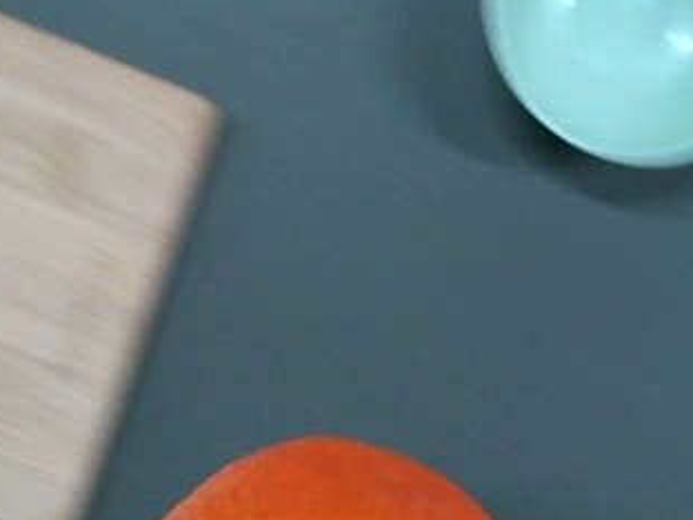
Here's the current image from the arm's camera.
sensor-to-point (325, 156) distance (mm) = 428
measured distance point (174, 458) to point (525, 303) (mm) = 197
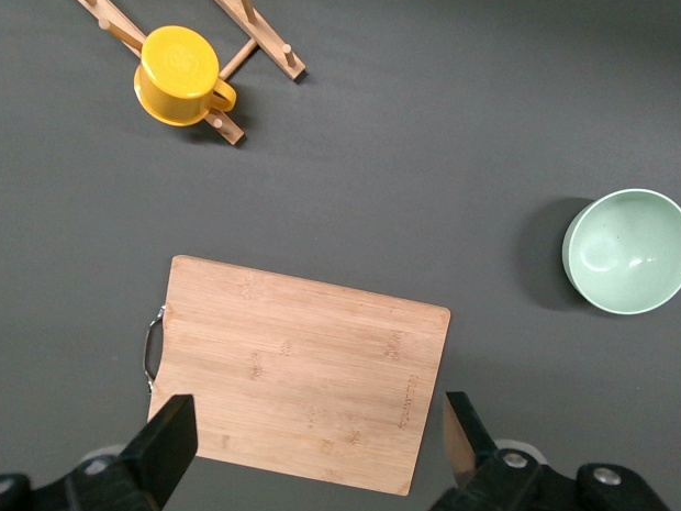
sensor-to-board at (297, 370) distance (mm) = 512
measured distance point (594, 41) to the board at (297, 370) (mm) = 518
